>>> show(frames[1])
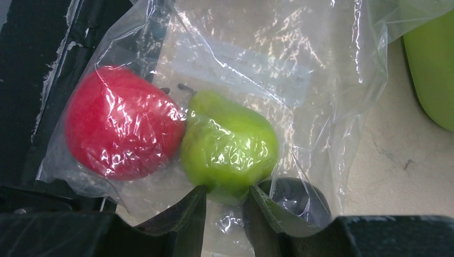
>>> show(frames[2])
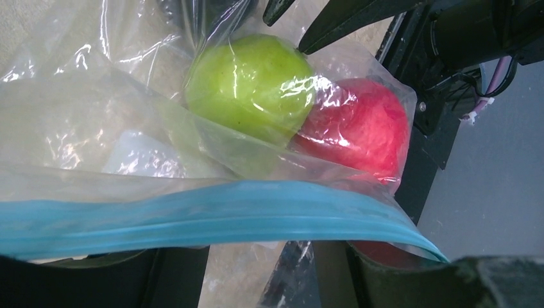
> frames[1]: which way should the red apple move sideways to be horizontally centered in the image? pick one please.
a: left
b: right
b
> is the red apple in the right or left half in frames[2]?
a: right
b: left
a
